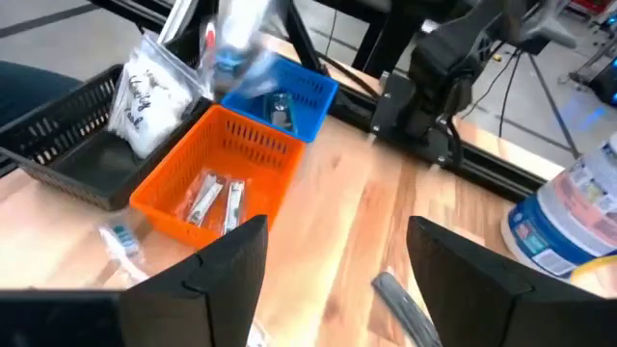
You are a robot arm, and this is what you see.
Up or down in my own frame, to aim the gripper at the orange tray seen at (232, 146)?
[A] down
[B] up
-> A
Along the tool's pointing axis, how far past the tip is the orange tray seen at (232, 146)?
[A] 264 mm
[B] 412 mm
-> A
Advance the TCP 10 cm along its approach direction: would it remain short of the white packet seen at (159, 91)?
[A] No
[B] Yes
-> B
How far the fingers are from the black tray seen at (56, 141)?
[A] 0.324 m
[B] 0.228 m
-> A
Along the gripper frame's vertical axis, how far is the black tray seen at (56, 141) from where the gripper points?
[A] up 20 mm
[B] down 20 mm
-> B
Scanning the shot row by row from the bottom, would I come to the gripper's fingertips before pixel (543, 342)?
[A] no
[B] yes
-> A
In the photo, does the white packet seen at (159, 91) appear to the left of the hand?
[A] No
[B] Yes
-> B
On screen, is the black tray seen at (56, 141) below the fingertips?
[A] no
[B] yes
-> A
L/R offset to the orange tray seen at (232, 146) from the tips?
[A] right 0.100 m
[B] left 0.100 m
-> B
